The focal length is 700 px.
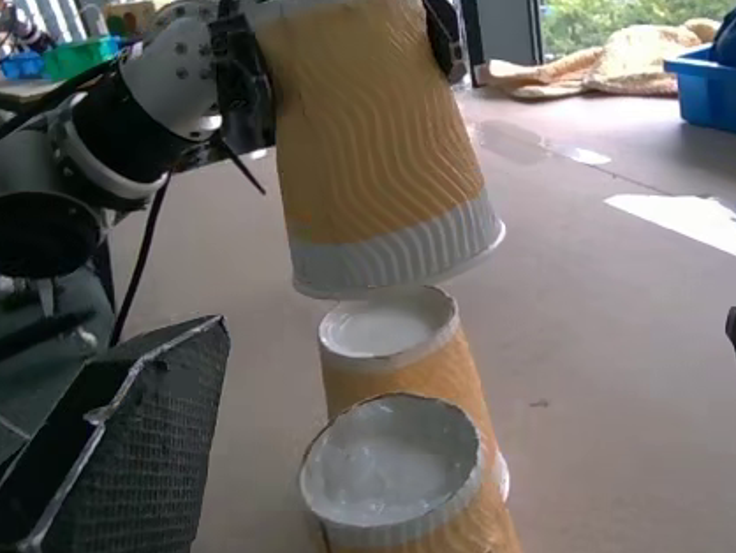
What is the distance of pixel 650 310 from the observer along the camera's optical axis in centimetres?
37.0

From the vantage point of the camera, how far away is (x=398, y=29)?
21.0 centimetres

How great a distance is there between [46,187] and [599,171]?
0.402m

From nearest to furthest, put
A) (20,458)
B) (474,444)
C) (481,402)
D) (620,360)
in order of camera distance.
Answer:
(20,458), (474,444), (481,402), (620,360)

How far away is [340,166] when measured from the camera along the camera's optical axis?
8.51 inches

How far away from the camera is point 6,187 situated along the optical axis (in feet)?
1.209

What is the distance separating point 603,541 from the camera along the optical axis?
25.1 centimetres

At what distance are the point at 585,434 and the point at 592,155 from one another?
348 mm

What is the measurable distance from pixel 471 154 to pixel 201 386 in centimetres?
15.9

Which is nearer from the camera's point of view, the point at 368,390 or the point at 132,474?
the point at 132,474

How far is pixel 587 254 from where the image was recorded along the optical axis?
436mm

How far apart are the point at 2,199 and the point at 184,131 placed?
0.099 meters

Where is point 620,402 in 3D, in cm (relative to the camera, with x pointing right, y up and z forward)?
(11.6, -5.8, 31.4)

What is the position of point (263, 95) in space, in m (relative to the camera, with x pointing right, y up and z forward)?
(-0.034, 0.058, 0.225)

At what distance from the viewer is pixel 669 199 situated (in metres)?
0.484

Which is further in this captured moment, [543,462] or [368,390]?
[543,462]

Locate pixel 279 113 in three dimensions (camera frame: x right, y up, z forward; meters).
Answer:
(-0.028, 0.052, 0.223)

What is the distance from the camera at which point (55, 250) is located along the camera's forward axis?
0.386 m

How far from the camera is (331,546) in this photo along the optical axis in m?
0.181

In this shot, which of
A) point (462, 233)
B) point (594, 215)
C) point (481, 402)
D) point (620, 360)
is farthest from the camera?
point (594, 215)

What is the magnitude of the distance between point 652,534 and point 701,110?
46.6cm

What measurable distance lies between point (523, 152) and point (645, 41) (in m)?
0.268

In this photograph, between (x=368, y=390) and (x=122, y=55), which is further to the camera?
(x=122, y=55)
